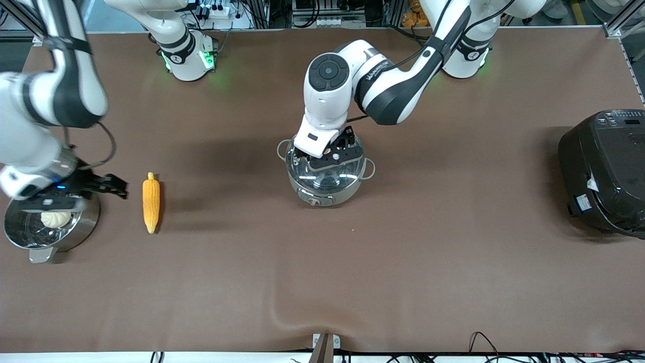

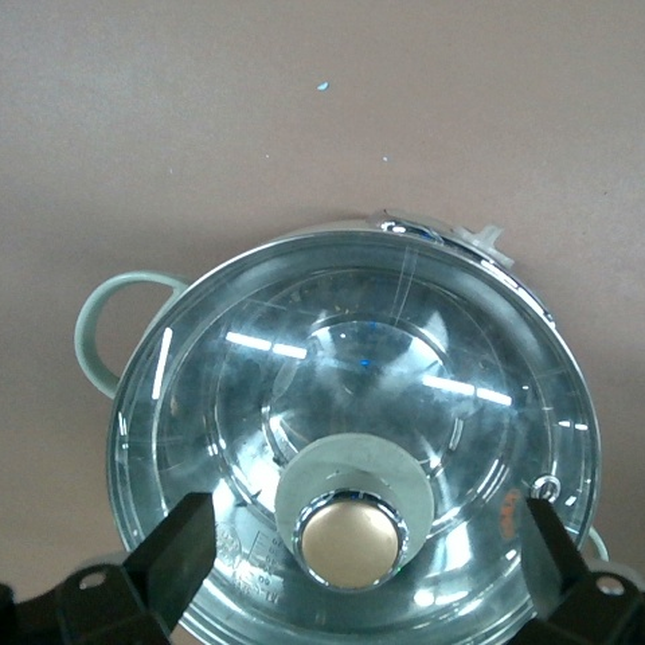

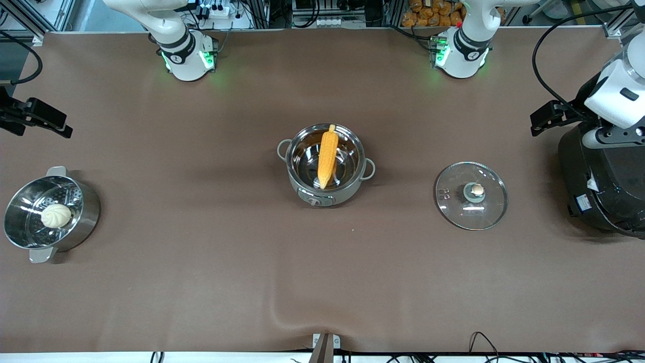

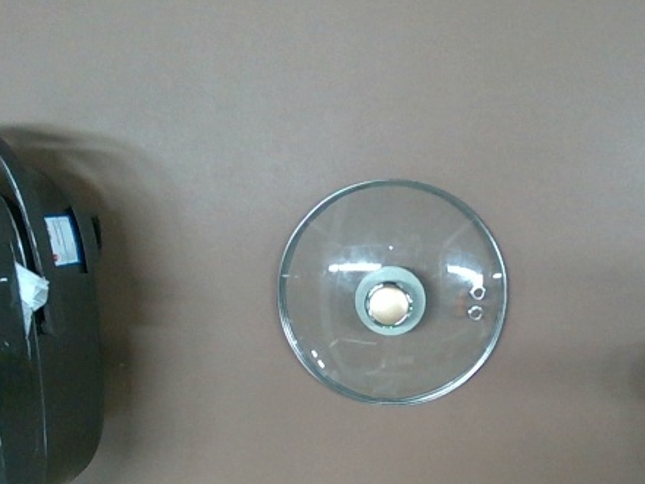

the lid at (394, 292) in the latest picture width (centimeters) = 23.9
